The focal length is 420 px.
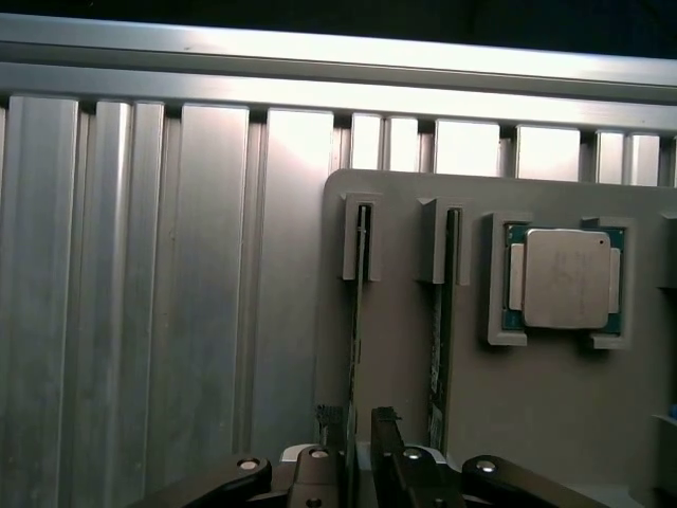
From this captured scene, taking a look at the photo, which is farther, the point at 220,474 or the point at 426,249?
the point at 426,249

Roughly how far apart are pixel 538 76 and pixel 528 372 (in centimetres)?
14.0

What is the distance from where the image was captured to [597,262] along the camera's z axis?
17.8 centimetres

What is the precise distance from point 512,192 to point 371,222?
0.073m

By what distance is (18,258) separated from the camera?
18.4 centimetres

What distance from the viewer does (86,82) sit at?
0.186 m

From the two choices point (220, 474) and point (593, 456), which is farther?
point (593, 456)

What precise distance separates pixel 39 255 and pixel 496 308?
20.4 centimetres

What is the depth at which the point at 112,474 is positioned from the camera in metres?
0.185

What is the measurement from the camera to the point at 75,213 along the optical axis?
186 mm

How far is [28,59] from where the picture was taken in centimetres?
18.6

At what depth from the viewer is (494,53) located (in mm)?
197

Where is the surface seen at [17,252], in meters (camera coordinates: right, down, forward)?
(-0.143, -0.003, 0.184)

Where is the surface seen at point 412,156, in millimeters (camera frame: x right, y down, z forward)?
(35, -48, 195)

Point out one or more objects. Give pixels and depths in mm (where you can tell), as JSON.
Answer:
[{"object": "ram", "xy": [359, 318]}, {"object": "ribbed aluminium table", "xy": [159, 318], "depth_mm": 187}, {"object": "square silver processor chip", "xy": [567, 276], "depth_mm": 178}, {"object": "pale grey moulded holder", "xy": [550, 424], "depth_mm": 190}]

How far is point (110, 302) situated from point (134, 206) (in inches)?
1.74

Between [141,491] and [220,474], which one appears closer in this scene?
[220,474]

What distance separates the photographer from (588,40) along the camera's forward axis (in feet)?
3.541
